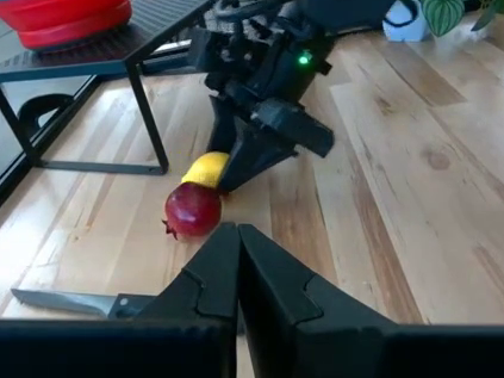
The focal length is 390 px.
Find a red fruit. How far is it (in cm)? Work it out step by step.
Location: (193, 203)
Opposite edges: (165, 210), (221, 210)
Size in pixels = 221 − 165 = 56 px
True size ≈ 4.7 cm
Distance = focal length × true size ÷ size in pixels = 390 × 4.7 ÷ 56 = 32.7 cm
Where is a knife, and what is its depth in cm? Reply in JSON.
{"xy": [122, 307], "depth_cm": 28.3}
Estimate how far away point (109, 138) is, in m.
0.56
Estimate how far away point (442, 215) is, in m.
0.30
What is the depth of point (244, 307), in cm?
9.1
